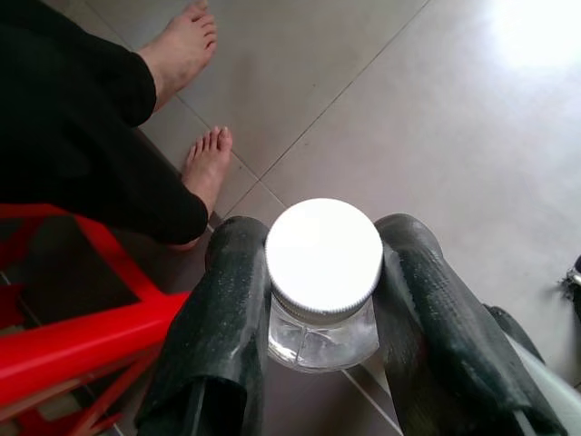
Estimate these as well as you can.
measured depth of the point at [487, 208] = 0.594 meters.
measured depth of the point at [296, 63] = 0.676 meters.
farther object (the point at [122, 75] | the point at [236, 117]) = The point at [236, 117].
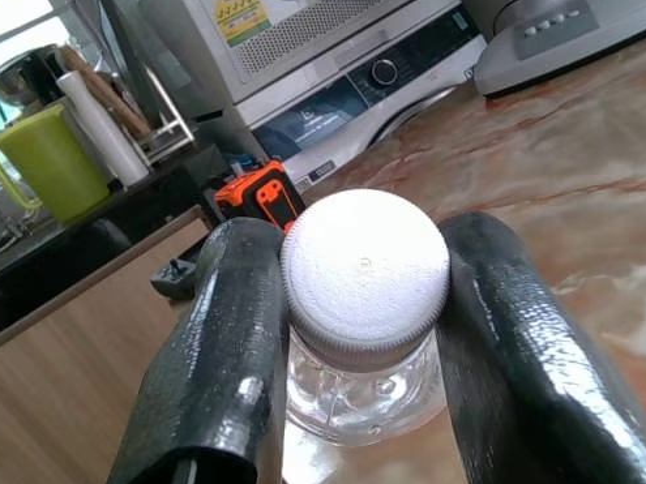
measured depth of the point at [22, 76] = 0.982 meters.
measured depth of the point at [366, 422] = 0.114 meters.
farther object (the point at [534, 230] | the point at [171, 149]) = The point at [171, 149].
